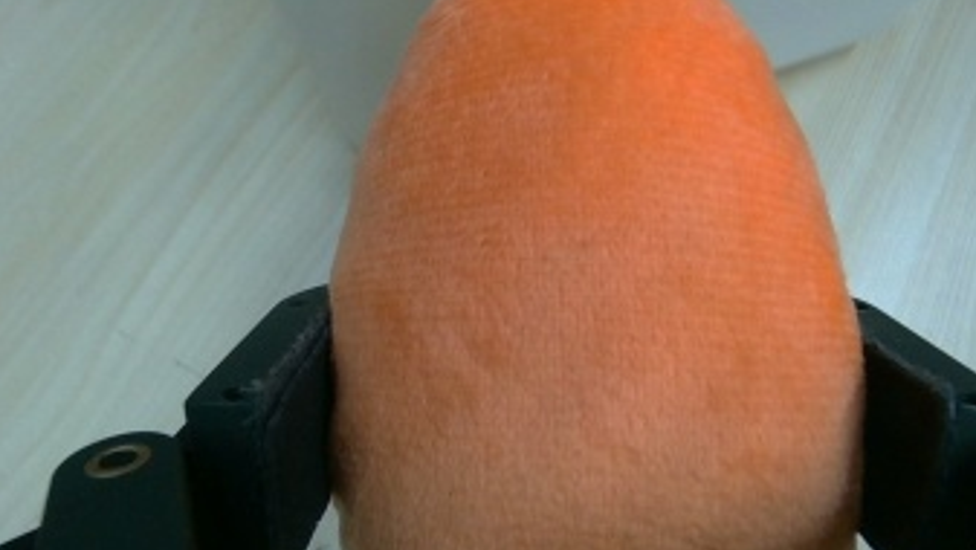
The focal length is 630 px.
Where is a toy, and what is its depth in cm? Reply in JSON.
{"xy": [595, 296], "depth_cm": 6.4}
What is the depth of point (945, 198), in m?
0.25
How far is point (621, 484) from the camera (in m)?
0.06
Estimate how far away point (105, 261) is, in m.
0.25
